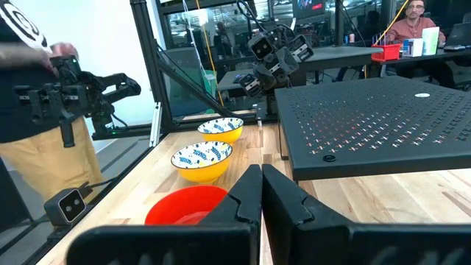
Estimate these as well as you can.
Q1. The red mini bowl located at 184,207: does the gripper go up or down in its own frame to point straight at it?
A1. Down.

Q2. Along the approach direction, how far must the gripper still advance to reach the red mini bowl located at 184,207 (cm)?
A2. 21.5 cm.

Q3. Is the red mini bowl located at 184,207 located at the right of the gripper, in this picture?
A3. No.

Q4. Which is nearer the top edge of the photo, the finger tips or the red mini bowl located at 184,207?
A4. The finger tips.

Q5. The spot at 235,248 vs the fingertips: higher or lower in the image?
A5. Lower.

